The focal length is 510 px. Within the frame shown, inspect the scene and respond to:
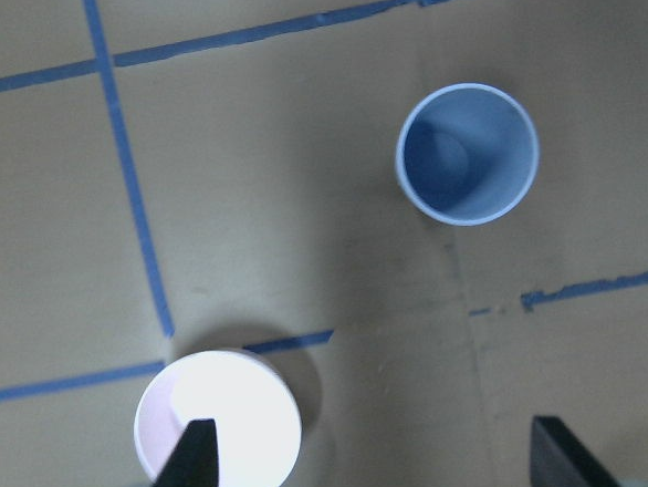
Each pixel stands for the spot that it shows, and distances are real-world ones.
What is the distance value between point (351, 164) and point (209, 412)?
0.227 metres

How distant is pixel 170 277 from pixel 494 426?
0.286m

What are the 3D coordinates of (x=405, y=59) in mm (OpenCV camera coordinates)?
(61, -139, 382)

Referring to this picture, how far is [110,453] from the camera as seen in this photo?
42.6cm

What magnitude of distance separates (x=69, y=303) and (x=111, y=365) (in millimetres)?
59

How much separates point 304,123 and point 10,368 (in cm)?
30.7

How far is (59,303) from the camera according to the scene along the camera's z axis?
0.412 meters

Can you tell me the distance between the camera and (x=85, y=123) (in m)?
0.395

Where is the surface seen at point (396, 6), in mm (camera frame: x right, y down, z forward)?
(54, -177, 378)

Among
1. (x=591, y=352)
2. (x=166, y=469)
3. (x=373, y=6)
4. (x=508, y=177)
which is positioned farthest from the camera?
(x=591, y=352)

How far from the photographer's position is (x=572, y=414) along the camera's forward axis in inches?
16.13

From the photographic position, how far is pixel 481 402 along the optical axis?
411 mm

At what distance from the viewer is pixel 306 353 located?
1.346 feet

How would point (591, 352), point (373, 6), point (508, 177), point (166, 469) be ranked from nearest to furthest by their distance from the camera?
point (166, 469) → point (508, 177) → point (373, 6) → point (591, 352)

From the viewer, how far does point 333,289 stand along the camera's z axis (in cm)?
40.4

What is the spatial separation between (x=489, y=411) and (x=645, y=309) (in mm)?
148

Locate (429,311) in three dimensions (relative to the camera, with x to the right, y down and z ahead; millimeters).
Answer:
(84, 54, 404)

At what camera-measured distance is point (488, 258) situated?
0.398m

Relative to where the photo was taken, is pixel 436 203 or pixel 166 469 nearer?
pixel 166 469

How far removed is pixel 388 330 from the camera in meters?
0.406

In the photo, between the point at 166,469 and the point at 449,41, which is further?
the point at 449,41

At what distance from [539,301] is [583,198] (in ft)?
0.285

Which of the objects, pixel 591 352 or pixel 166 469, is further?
pixel 591 352
